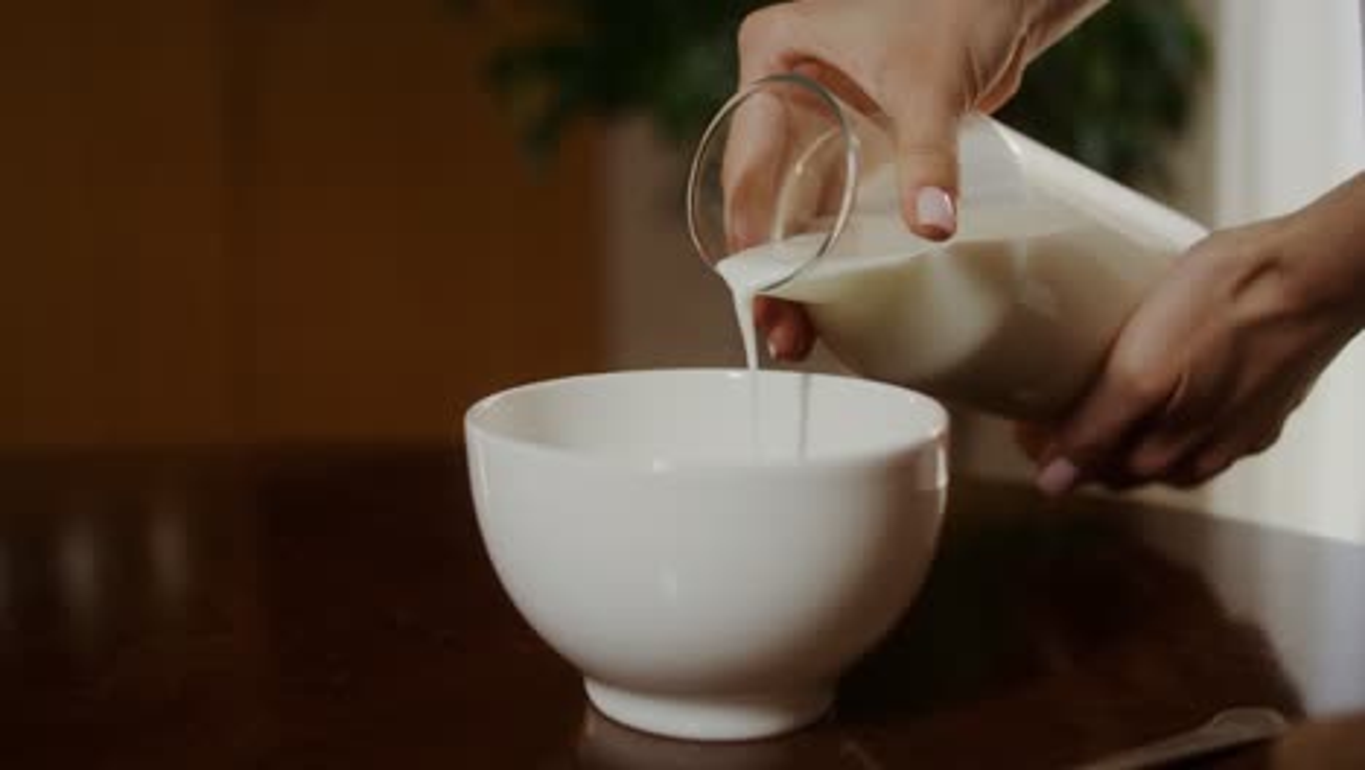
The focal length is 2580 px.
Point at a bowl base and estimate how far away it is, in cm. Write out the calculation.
Pixel: (710, 713)
Endpoints: (593, 704), (823, 713)
Apparent size = sqrt((823 - 593)^2 + (713 - 704)^2) = 230 px
True size ≈ 6.8 cm
Distance = focal length * true size / apparent size = 2580 * 6.8 / 230 = 76.3 cm
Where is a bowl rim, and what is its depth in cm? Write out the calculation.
Pixel: (698, 462)
Endpoints: (465, 421), (949, 427)
Apparent size = sqrt((949 - 465)^2 + (427 - 421)^2) = 484 px
True size ≈ 14.7 cm
Distance = focal length * true size / apparent size = 2580 * 14.7 / 484 = 78.4 cm
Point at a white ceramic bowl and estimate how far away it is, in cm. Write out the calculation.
Pixel: (710, 535)
Endpoints: (482, 523), (931, 541)
Apparent size = sqrt((931 - 482)^2 + (541 - 523)^2) = 449 px
True size ≈ 13.0 cm
Distance = focal length * true size / apparent size = 2580 * 13.0 / 449 = 74.7 cm
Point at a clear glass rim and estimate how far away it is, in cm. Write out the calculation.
Pixel: (847, 167)
Endpoints: (710, 266), (829, 91)
Apparent size = sqrt((829 - 710)^2 + (266 - 91)^2) = 212 px
True size ≈ 7.0 cm
Distance = focal length * true size / apparent size = 2580 * 7.0 / 212 = 85.2 cm
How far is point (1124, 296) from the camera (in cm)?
97.1
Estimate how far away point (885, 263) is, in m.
0.896
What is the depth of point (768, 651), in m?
0.740
